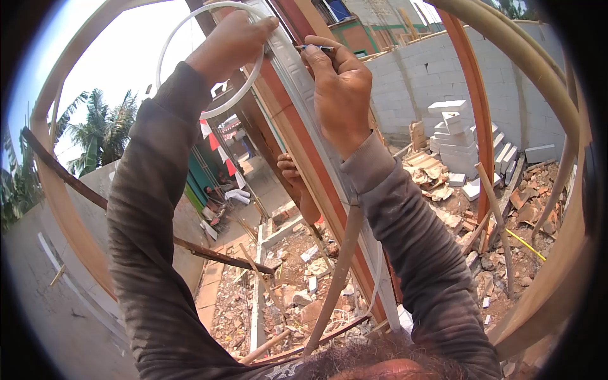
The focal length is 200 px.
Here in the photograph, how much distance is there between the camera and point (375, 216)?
0.809 ft

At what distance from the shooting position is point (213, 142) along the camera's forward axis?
373.8 cm

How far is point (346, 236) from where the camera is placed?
0.348 meters

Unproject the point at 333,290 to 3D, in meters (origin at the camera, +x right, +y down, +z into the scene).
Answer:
(0.073, 0.219, 0.386)

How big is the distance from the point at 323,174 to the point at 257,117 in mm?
410

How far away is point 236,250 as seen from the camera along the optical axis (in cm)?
404.7

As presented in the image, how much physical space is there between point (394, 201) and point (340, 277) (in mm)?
234

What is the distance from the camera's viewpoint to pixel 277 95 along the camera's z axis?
0.342 m

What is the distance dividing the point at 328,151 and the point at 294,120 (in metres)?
0.118

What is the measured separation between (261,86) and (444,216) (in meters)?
2.416

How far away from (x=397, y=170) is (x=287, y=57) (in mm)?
221

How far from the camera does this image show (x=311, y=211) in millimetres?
682

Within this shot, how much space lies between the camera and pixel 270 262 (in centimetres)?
257.7

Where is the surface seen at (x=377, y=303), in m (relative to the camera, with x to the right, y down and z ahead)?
(0.234, 0.341, 0.484)

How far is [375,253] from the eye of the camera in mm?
383

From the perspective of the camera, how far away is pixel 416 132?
112.58 inches

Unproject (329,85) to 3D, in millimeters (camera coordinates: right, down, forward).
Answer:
(32, -114, 189)

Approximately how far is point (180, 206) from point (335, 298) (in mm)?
4787
